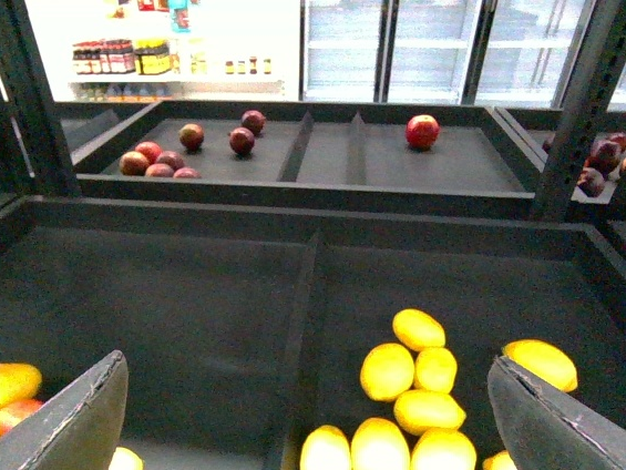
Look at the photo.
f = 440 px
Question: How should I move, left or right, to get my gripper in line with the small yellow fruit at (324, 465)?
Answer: Looks like right.

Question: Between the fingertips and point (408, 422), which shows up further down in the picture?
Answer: In the picture, point (408, 422) appears further down.

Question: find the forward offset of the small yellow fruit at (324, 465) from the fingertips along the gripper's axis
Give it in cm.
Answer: Around 23 centimeters to go.

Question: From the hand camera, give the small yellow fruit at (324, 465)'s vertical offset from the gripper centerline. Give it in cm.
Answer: Around 35 centimeters down, I think.

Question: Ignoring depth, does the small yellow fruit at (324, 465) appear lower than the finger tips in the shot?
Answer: Yes.

